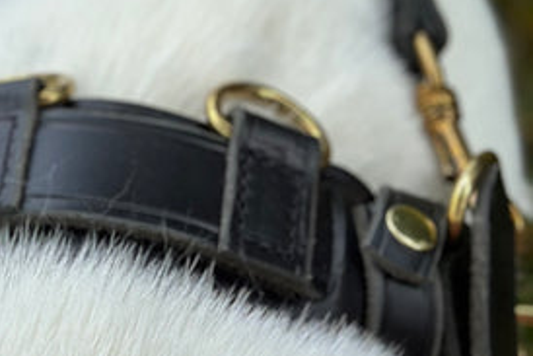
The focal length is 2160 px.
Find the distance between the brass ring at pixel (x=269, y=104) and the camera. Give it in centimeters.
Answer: Estimated at 68 cm.
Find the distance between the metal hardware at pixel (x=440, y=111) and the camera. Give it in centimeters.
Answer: Estimated at 69 cm.
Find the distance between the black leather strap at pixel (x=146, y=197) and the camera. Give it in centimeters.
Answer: Estimated at 62 cm.
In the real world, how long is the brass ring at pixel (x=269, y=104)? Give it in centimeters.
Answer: Around 4 cm long.
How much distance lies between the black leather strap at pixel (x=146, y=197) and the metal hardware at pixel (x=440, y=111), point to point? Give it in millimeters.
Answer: About 122 mm, straight-line.
